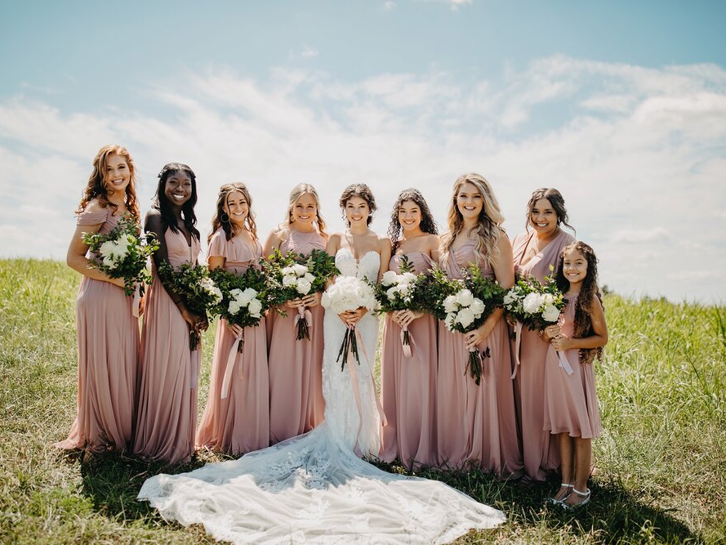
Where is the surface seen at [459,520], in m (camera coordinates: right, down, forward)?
(0.90, 2.33, 4.76)

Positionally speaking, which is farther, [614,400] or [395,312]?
[614,400]

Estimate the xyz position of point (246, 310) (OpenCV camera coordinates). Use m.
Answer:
(-1.42, 0.46, 6.13)

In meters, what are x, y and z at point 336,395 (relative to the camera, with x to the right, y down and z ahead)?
(-0.33, 1.57, 6.48)

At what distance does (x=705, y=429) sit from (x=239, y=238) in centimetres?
728

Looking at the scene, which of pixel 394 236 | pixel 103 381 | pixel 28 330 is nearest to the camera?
pixel 103 381

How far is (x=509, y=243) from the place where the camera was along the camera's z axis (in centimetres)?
614

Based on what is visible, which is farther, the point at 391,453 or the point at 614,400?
the point at 614,400

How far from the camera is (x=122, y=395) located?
590cm

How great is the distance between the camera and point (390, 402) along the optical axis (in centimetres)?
670

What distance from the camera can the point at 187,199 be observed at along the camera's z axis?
628 centimetres

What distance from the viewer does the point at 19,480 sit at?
17.0 ft

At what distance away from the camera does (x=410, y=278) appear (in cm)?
608

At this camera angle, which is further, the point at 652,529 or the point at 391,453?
the point at 391,453

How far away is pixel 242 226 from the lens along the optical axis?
268 inches

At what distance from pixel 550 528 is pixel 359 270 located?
354 cm

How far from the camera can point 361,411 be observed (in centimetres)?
642

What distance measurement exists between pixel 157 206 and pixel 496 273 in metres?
4.18

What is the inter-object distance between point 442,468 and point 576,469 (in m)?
1.50

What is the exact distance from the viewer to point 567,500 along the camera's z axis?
5301 millimetres

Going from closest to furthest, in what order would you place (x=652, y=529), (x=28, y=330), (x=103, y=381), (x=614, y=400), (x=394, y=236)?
(x=652, y=529) < (x=103, y=381) < (x=394, y=236) < (x=614, y=400) < (x=28, y=330)

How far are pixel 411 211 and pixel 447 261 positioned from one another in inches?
31.5

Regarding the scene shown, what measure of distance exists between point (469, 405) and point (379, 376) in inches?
167
